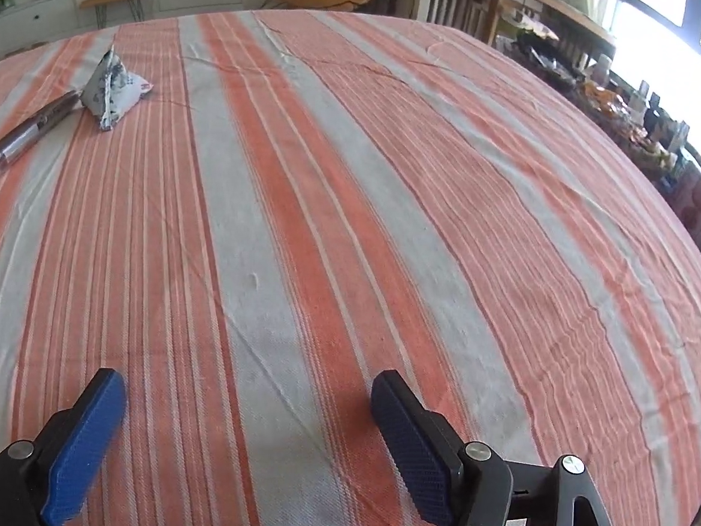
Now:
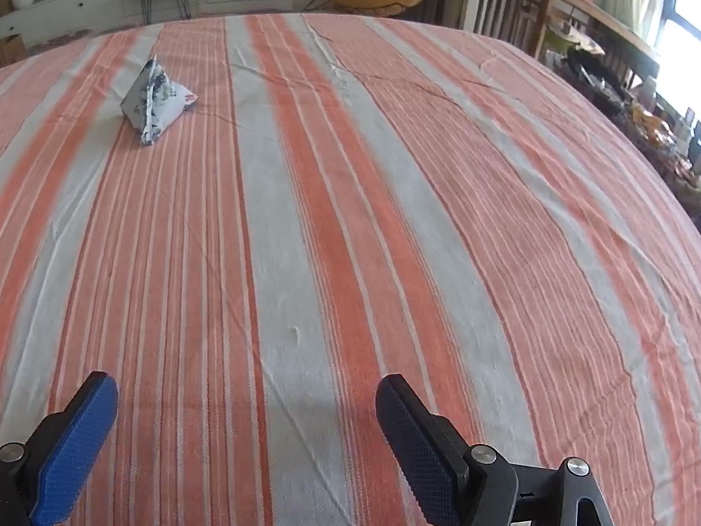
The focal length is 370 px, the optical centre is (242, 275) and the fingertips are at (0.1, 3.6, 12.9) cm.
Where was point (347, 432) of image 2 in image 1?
[313, 366]
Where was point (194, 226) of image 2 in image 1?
[153, 195]
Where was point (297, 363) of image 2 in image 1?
[257, 306]
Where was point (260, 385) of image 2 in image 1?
[223, 328]
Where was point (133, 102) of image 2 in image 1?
[92, 91]
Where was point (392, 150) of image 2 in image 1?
[340, 122]
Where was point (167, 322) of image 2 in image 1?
[130, 279]
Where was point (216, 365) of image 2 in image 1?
[179, 313]
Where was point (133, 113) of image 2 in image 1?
[93, 101]
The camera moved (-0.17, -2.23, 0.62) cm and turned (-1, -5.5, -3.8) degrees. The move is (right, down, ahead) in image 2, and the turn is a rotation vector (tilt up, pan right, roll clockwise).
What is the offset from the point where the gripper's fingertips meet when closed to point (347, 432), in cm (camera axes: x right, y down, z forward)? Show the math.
Same point in image 1: (313, 366)
Lens distortion: too large to triangulate
Estimated depth ≈ 11.5 cm
Right of the camera ≈ 3.6 cm
Down from the camera ≈ 5.4 cm
From the fingertips = (right, down, depth) - fingertips = (3.6, 5.4, 11.5) - (0.1, 3.6, 12.9) = (3.5, 1.8, -1.4) cm
Between the fingers? maybe
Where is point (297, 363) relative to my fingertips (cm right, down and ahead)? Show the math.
Same point in image 1: (257, 306)
Lens distortion: small
With the camera's turn undone = (257, 306) rotated by (1, 5.5, 3.8) degrees = (291, 302)
Shift in y = 302 - 363 = -61 px
Pixels from centre = 302 - 275 = 27 px
Depth = (focal length × move down - pixels from centre × move ahead) / shift = (370 × (-2.23) - 27 × 0.62) / (-61) = (-825.1 - 16.74) / (-61) = -841.84 / (-61) = 13.8 cm
Right of the camera = (x - centre x) × depth / focal length = (297 - 242) × 13.8 / 370 = 2.1 cm
Down from the camera = (y - centre y) × depth / focal length = (363 - 275) × 13.8 / 370 = 3.3 cm
From the fingertips = (right, down, depth) - fingertips = (2.1, 3.3, 13.8) - (0.1, 3.6, 12.9) = (2.0, -0.3, 0.9) cm
Between the fingers? maybe
